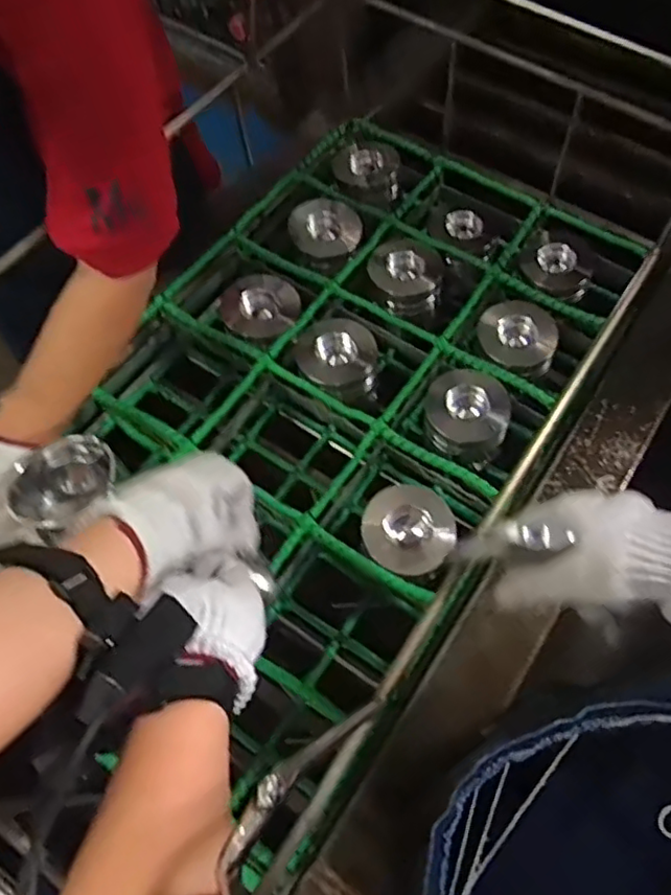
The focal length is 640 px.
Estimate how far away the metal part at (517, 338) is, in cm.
78.2
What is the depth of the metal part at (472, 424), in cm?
73.9
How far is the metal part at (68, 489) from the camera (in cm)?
58.5
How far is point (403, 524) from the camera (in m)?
0.646
